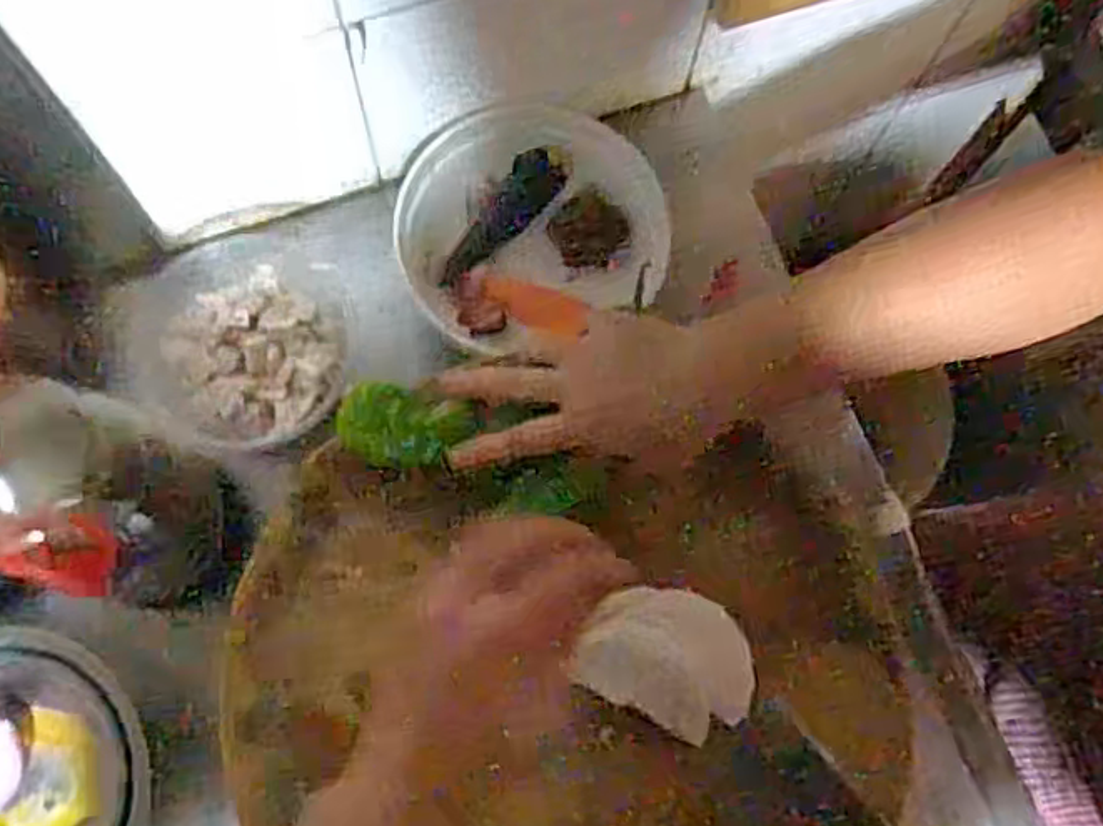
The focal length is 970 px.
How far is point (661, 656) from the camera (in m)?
0.534
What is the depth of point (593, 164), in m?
0.669
